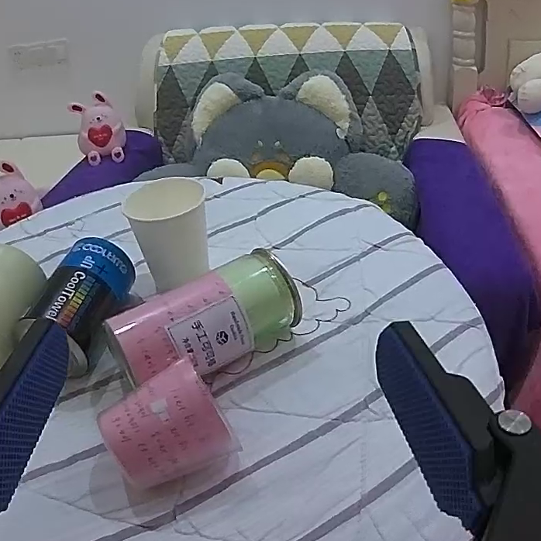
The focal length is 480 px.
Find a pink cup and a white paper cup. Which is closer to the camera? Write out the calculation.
Pink cup: at (166, 429), depth ≈ 23.7 cm
White paper cup: at (166, 212), depth ≈ 39.6 cm
Compare the depths: 23.7 < 39.6
Closer to the camera: pink cup
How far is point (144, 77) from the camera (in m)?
1.224
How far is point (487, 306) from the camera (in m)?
0.565
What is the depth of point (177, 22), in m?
1.286
